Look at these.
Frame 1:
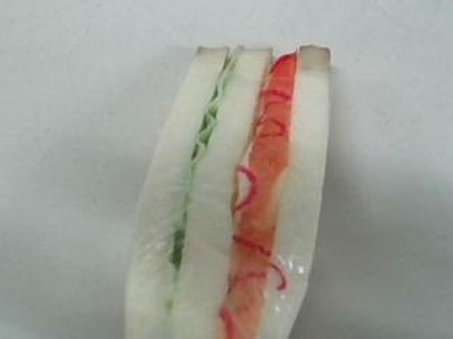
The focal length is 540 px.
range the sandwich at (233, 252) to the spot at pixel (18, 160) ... 12 cm.
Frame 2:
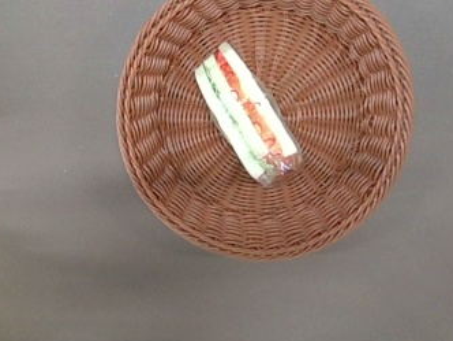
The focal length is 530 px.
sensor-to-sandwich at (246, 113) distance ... 49 cm.
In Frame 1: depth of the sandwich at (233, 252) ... 14 cm.
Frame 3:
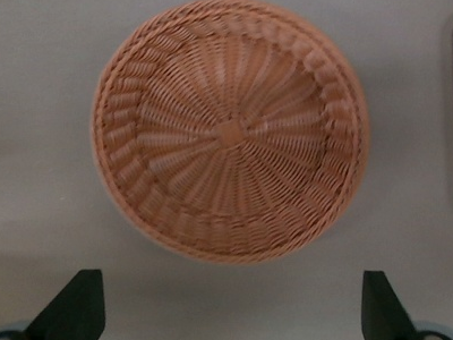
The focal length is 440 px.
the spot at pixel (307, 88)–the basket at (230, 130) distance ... 10 cm.
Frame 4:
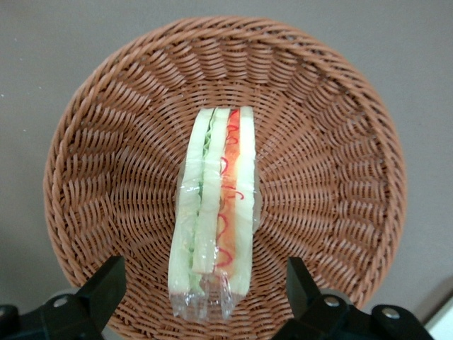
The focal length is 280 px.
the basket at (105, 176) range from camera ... 26 cm.
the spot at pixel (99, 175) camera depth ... 25 cm.
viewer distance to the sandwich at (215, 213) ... 17 cm.
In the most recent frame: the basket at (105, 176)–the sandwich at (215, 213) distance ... 14 cm.
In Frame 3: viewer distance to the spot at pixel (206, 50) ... 47 cm.
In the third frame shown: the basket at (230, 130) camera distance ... 50 cm.
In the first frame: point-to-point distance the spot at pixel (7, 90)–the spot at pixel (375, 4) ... 14 cm.
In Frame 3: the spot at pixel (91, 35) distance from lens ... 50 cm.
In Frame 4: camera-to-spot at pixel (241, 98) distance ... 25 cm.
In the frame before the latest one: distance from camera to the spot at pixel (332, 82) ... 44 cm.
